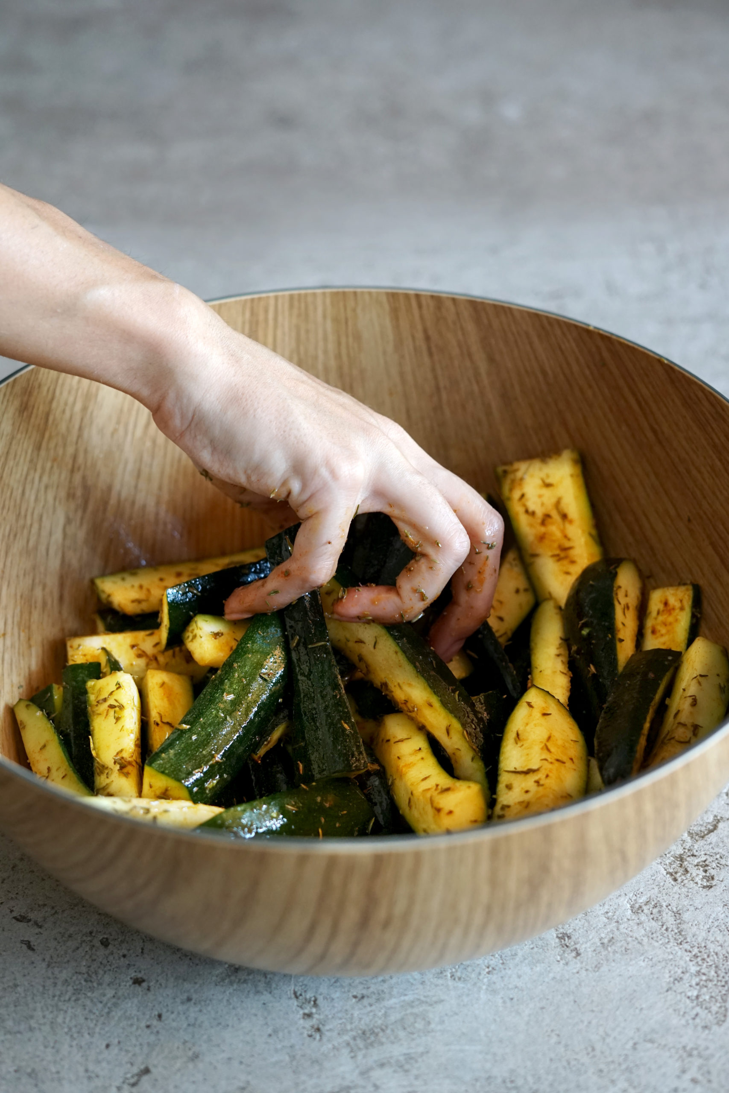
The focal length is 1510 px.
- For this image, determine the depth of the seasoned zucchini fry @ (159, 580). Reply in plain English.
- It's about 68.9 cm away.
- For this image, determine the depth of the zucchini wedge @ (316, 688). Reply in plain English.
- It's about 59.8 cm away.
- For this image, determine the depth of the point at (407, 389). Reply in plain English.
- It's about 74.2 cm away.
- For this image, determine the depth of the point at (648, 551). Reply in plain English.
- It's about 67.0 cm away.
